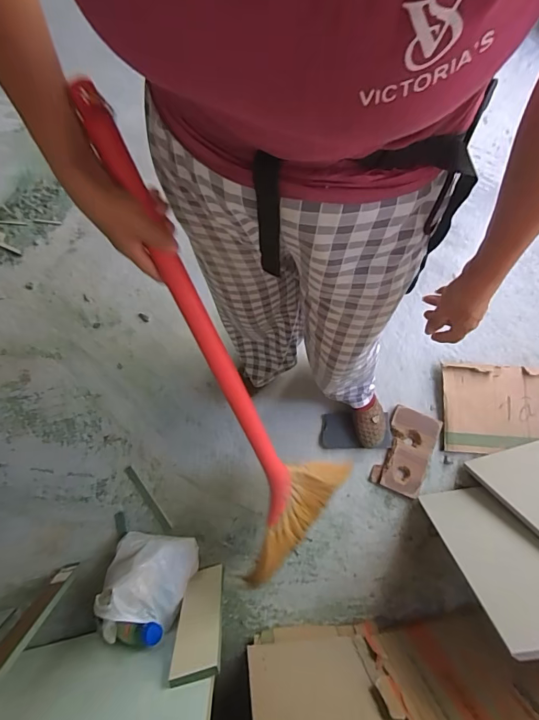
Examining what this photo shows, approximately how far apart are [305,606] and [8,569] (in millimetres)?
799

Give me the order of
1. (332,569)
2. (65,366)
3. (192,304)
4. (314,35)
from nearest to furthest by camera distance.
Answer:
(314,35) < (192,304) < (332,569) < (65,366)

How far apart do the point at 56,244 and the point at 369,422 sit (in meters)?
1.113

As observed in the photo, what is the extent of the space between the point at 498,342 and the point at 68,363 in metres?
1.248

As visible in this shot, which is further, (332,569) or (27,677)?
(332,569)

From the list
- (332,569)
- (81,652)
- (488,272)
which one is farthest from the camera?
(332,569)

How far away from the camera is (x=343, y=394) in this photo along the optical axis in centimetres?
105.7

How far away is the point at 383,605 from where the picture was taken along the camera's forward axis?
108.3 cm

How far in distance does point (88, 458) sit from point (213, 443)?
0.348m

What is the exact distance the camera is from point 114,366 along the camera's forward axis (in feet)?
4.013

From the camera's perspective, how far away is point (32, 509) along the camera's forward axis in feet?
3.658

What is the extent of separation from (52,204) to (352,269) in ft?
4.135

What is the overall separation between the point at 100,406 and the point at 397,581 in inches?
36.78

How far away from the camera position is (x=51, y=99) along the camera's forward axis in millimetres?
367

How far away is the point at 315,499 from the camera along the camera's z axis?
87.6 cm

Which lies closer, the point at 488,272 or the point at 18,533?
the point at 488,272

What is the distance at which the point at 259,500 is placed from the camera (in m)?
1.116

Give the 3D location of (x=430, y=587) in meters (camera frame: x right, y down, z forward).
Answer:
(0.420, 0.592, 1.089)

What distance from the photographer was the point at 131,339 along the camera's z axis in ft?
4.095

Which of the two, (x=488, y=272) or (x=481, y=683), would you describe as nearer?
(x=488, y=272)

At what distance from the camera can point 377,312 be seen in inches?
22.37

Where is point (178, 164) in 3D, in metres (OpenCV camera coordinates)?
(-0.088, -0.189, 0.404)

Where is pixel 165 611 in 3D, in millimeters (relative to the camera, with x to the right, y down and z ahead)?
(-236, 572, 953)
